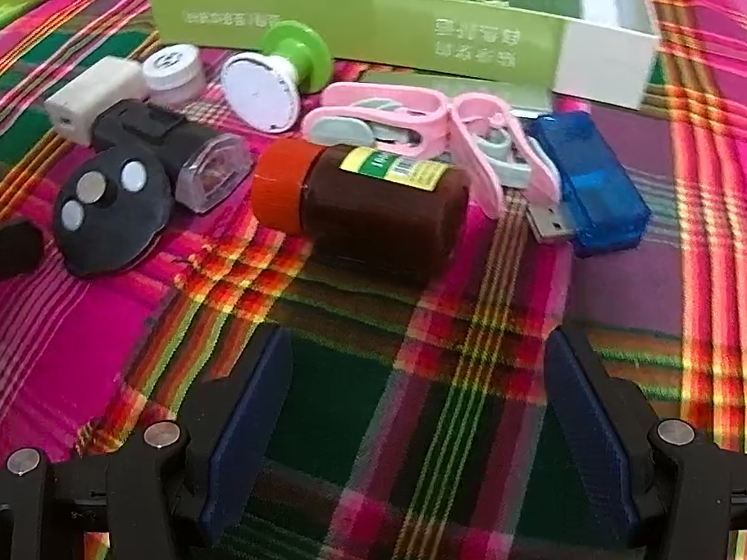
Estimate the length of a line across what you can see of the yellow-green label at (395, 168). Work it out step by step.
Physical size ≈ 2.6 cm
Edges: (344, 158), (439, 177)
Size in pixels = √((439 − 344)² + (177 − 158)²) = 97 px
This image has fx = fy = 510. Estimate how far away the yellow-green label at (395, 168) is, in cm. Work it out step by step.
Distance = focal length × physical size / size in pixels = 510 × 2.6 / 97 = 13.7 cm
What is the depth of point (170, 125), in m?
0.159
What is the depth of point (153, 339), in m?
0.126
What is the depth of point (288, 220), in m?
0.134
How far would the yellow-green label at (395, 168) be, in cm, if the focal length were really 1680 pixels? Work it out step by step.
Distance = focal length × physical size / size in pixels = 1680 × 2.6 / 97 = 45.0 cm
